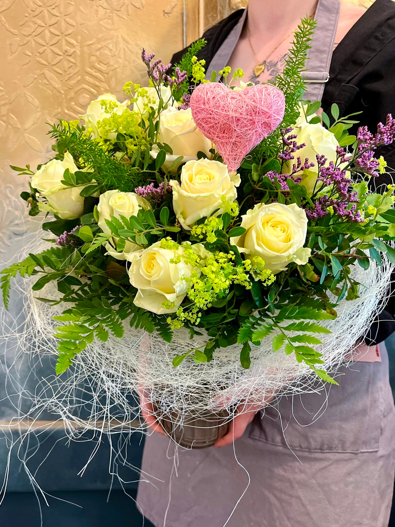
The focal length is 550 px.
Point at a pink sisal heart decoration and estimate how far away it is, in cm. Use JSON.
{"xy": [236, 117], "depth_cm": 58.5}
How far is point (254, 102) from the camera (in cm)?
58.3
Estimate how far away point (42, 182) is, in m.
0.655
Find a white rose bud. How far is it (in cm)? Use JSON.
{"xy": [312, 150], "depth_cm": 62.5}
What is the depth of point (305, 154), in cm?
63.1
